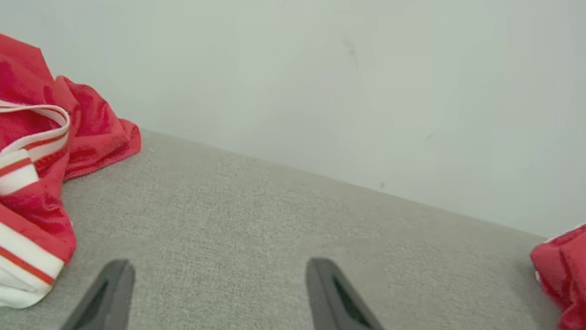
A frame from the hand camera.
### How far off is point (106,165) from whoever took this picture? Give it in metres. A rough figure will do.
Looks like 0.30 m.

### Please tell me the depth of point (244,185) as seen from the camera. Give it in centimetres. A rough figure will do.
It's roughly 34 cm from the lens.

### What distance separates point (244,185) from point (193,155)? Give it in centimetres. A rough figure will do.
The distance is about 6 cm.

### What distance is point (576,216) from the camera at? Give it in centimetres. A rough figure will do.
It's roughly 79 cm from the lens.

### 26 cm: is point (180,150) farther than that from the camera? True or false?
True.

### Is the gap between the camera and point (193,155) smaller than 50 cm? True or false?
True.

